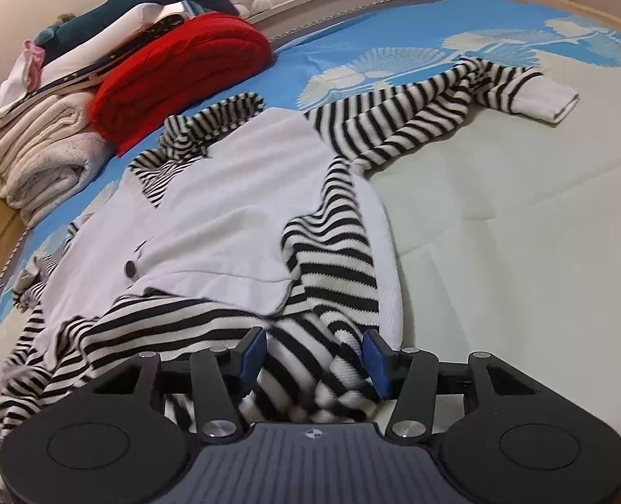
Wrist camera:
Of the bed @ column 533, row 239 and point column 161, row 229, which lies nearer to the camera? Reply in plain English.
The bed @ column 533, row 239 is closer to the camera.
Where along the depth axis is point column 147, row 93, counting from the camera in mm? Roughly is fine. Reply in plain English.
I'd estimate 758 millimetres.
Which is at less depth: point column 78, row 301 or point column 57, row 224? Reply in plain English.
Point column 78, row 301 is the nearer one.
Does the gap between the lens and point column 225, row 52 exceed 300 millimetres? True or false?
true
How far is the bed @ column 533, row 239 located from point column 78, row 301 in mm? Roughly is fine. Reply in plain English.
Close to 526 millimetres.
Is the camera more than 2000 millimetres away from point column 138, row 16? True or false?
false
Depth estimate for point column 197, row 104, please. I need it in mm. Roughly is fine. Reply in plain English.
It's roughly 833 millimetres from the lens.
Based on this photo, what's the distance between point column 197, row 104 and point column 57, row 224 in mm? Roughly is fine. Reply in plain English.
My estimate is 559 millimetres.
